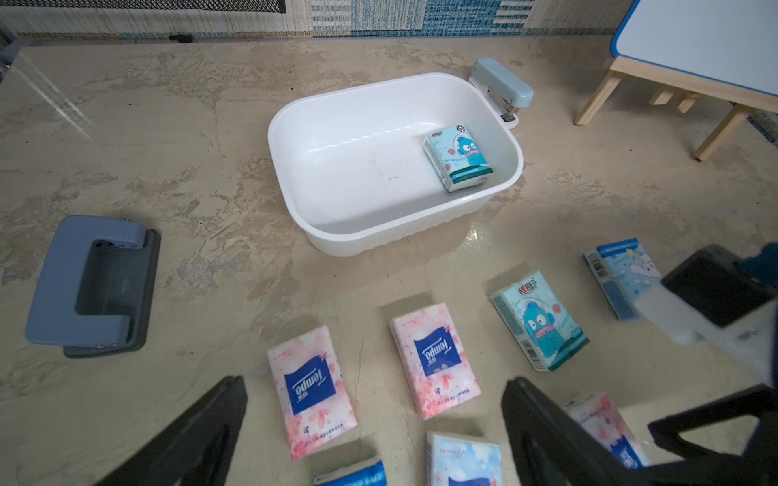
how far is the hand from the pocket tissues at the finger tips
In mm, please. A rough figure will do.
Approximately 140mm
